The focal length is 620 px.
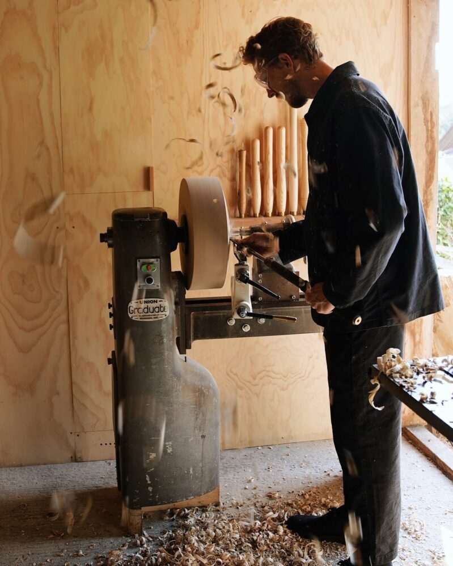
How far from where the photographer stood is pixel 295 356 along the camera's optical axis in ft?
9.41

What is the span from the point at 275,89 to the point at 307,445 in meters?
1.70

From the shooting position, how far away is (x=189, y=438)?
7.26 ft

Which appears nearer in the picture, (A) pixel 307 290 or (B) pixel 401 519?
(A) pixel 307 290

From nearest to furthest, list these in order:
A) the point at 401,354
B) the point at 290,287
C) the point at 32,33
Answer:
the point at 401,354 → the point at 290,287 → the point at 32,33

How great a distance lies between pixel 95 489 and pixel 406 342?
155 centimetres

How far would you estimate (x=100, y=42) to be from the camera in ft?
8.35

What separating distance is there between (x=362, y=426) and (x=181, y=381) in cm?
65

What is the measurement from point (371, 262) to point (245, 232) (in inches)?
26.6

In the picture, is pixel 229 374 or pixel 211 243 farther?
pixel 229 374

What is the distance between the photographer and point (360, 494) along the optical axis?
1896 mm

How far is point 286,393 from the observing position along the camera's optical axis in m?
2.89

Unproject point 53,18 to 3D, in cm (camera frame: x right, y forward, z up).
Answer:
(-70, 251, 107)

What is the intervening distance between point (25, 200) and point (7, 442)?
1.07 meters

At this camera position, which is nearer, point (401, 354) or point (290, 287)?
point (401, 354)

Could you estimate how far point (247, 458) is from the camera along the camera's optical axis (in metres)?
2.82

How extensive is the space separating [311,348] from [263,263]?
3.03 feet

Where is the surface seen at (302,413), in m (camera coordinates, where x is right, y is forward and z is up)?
(0.36, 2.92, -0.61)

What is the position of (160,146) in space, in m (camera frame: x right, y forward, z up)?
(-0.28, 2.66, 0.58)

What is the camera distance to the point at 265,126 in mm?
2697

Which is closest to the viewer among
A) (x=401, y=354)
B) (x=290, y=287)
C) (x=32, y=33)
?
(x=401, y=354)

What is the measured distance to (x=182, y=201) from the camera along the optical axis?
2133 mm

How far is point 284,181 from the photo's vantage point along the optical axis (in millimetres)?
2682
